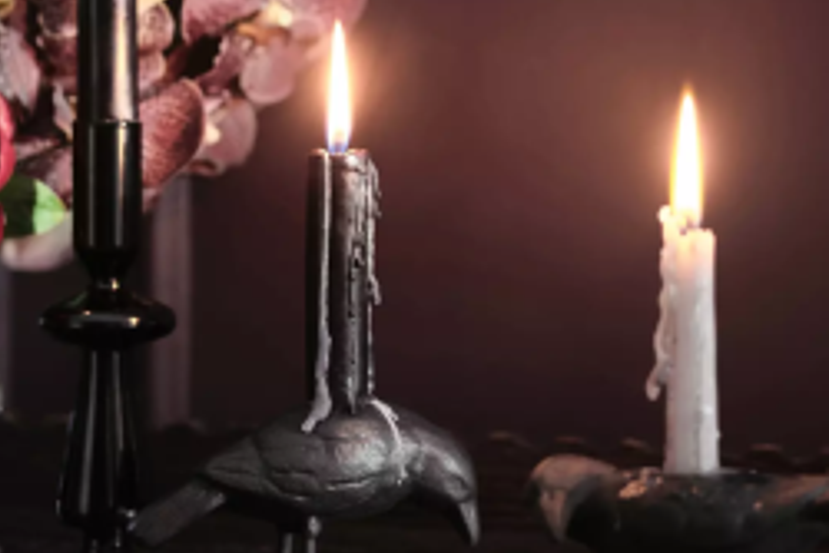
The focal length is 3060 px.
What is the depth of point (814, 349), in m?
1.516
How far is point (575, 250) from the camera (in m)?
1.560
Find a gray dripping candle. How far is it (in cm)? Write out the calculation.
Pixel: (339, 259)
Opposite edges: (339, 28), (339, 412)
Apparent span = 412 - 28 = 384 px
True span ~ 14.1 cm
Distance from the camera = focal length * true span / apparent span = 3060 * 14.1 / 384 = 112.4 cm
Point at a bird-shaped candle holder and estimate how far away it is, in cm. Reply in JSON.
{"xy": [333, 425], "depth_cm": 111.0}
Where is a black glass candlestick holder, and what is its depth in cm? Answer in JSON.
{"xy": [104, 389], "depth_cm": 121.7}
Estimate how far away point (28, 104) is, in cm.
140.5
